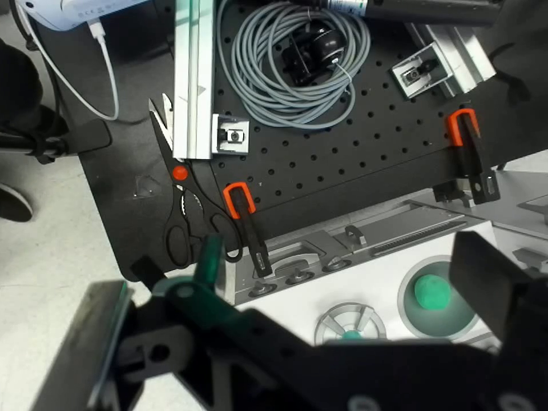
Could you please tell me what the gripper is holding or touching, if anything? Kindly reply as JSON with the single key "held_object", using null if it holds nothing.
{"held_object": null}

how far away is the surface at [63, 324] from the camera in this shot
1210 mm

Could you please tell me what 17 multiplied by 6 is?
17 multiplied by 6 is 102.

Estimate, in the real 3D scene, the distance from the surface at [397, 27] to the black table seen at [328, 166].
240 mm

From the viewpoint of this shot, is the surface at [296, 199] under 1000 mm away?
Yep

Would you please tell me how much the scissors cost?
I'm sorry, but I can't tell the price of the scissors from a photo.

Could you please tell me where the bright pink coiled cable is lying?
The coiled cable is grey, not pink; it's on the black perforated surface.

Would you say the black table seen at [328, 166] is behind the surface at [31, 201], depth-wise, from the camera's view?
Nope

